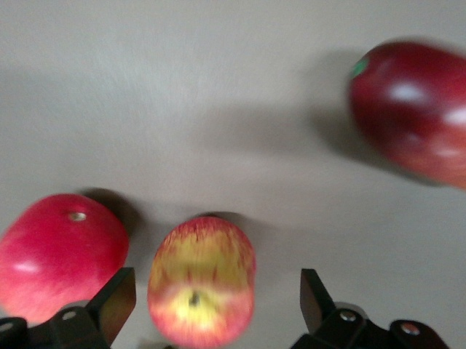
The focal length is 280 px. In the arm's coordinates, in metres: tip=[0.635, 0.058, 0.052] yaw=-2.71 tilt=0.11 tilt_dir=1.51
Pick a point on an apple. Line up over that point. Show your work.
Apple: at (202, 279)
Where the gripper would land: (217, 284)
Offset right in the image: about -0.007 m
Offset up in the image: about 0.009 m
Image right, in the arm's axes = (cos(yaw), sin(yaw)) = (cos(-2.71), sin(-2.71)) = (-0.908, -0.418)
Image up, in the arm's axes = (-sin(yaw), cos(yaw)) = (0.418, -0.908)
Move = offset right * image right + offset up * image up = -0.007 * (-0.908, -0.418) + 0.009 * (0.418, -0.908) = (0.010, -0.005) m
New position = tip + move = (0.635, 0.058) + (0.010, -0.005) = (0.645, 0.053) m
Length of the move = sqrt(0.010^2 + (-0.005)^2) = 0.011 m
Lined up to begin with (within 0.02 m)? 0.011 < 0.02, so yes
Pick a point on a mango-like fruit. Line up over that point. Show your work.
Mango-like fruit: at (415, 108)
Where the gripper would land: (217, 284)
Offset right in the image: about 0.100 m
Offset up in the image: about 0.097 m
Image right, in the arm's axes = (cos(yaw), sin(yaw)) = (cos(-2.71), sin(-2.71)) = (-0.908, -0.418)
Image up, in the arm's axes = (-sin(yaw), cos(yaw)) = (0.418, -0.908)
Move = offset right * image right + offset up * image up = 0.100 * (-0.908, -0.418) + 0.097 * (0.418, -0.908) = (-0.050, -0.130) m
New position = tip + move = (0.635, 0.058) + (-0.050, -0.130) = (0.585, -0.072) m
Length of the move = sqrt((-0.050)^2 + (-0.130)^2) = 0.139 m
Lined up to begin with (within 0.02 m)? 0.139 >= 0.02, so no
